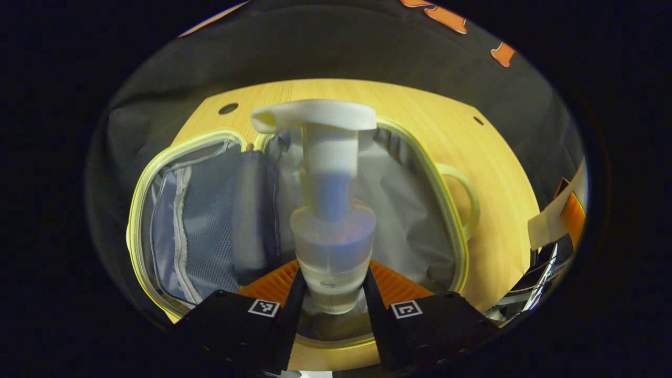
point <403, 236> z distance from camera	0.20 meters
farther object (point <282, 79> | point <279, 305>)	Point <282, 79>
measured depth of point <354, 135>	0.07 meters
nearer item, point <260, 294> vs point <259, 246>	Point <260, 294>
line length point <282, 79> to point <259, 246>	0.52 meters
